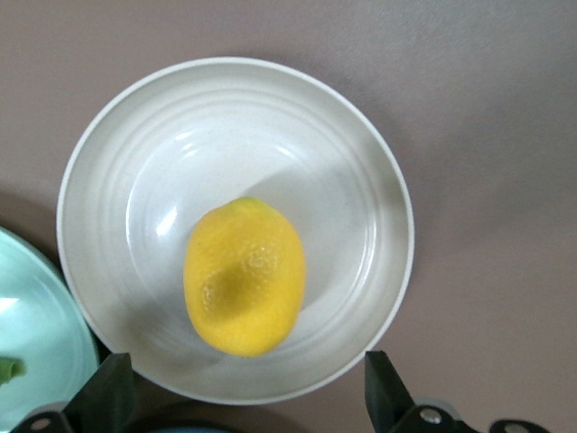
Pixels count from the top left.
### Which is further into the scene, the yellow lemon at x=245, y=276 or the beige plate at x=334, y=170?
beige plate

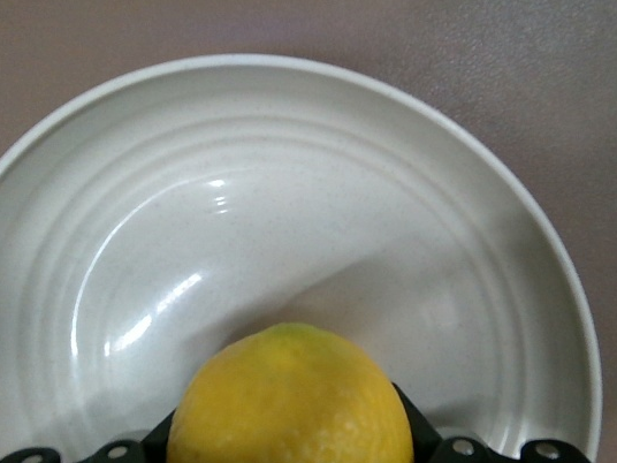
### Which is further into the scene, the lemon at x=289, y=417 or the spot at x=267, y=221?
spot at x=267, y=221

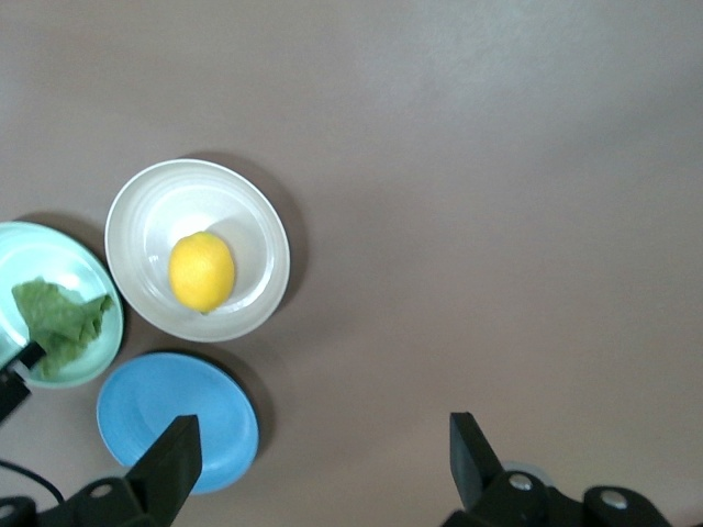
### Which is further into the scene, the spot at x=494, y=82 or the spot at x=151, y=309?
spot at x=151, y=309

